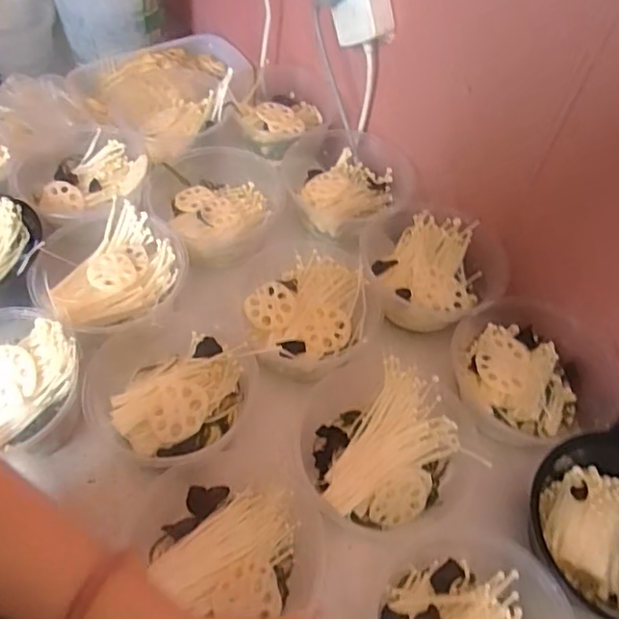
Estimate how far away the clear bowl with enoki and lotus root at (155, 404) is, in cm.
57.1
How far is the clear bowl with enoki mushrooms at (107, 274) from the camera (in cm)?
64.6
